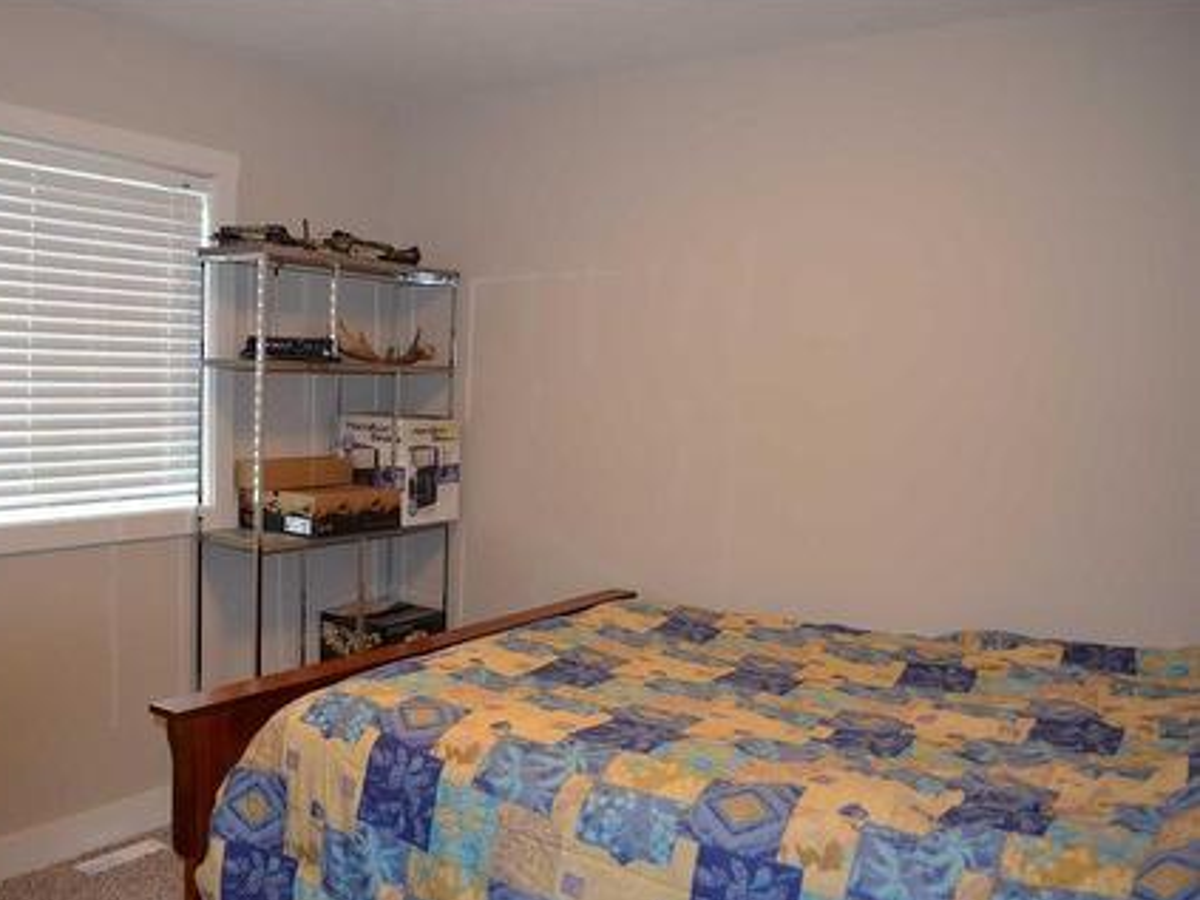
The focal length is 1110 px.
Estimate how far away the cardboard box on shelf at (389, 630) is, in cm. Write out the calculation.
Endpoints: (318, 636), (443, 610)
Physical span ~ 40.0 cm
Span in pixels = sqrt((443 - 318)**2 + (636 - 610)**2) = 128 px
Distance = focal length * physical span / span in pixels = 1110 * 40.0 / 128 = 346.9 cm
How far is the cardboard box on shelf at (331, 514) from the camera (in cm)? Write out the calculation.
Endpoints: (264, 517), (400, 505)
Physical span ~ 38.7 cm
Span in pixels = sqrt((400 - 264)**2 + (517 - 505)**2) = 137 px
Distance = focal length * physical span / span in pixels = 1110 * 38.7 / 137 = 313.6 cm
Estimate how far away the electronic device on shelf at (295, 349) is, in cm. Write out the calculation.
Endpoints: (240, 350), (337, 351)
Physical span ~ 27.5 cm
Span in pixels = sqrt((337 - 240)**2 + (351 - 350)**2) = 97 px
Distance = focal length * physical span / span in pixels = 1110 * 27.5 / 97 = 314.7 cm
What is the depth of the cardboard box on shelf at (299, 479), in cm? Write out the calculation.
Endpoints: (235, 490), (351, 482)
Physical span ~ 34.1 cm
Span in pixels = sqrt((351 - 235)**2 + (490 - 482)**2) = 116 px
Distance = focal length * physical span / span in pixels = 1110 * 34.1 / 116 = 326.3 cm
